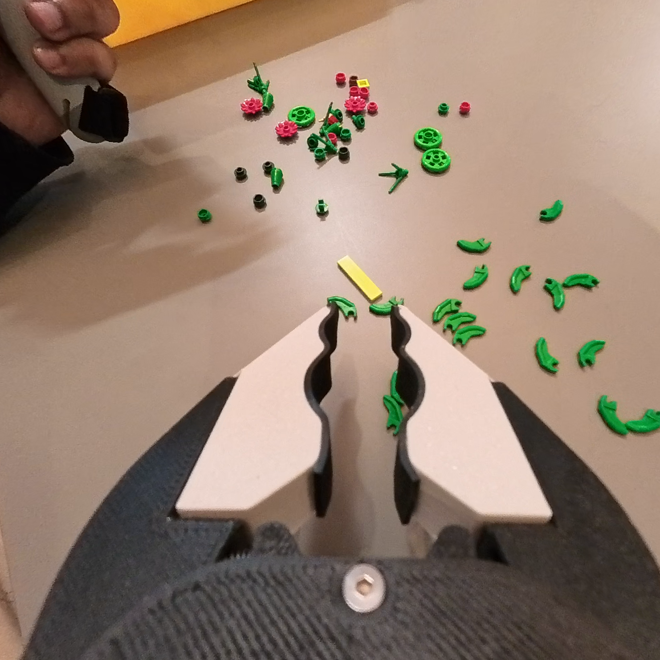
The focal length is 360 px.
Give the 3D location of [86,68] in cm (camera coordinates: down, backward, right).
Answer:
(-13.5, -20.4, -12.4)

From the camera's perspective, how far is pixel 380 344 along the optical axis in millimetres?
187

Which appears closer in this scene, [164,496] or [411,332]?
[164,496]

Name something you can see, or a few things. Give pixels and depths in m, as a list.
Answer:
- counter (586,97): 0.246 m

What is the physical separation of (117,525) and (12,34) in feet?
0.807

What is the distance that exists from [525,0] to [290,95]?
22.6cm

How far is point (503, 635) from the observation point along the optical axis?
4.2 cm

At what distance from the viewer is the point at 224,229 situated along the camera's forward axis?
0.750ft

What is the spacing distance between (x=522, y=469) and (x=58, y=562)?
194 mm

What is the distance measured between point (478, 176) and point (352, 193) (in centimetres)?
8.3

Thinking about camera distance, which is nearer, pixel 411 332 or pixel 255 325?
pixel 411 332

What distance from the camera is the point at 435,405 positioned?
83 mm

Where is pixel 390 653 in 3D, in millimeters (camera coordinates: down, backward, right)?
(40, -42, 8)

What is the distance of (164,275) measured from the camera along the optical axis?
0.718 feet

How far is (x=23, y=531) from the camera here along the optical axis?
17.0cm

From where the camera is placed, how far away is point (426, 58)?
0.279 meters

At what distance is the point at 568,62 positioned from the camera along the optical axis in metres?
0.262

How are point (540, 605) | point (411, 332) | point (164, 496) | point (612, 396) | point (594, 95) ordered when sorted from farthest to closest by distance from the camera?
point (594, 95)
point (612, 396)
point (411, 332)
point (164, 496)
point (540, 605)
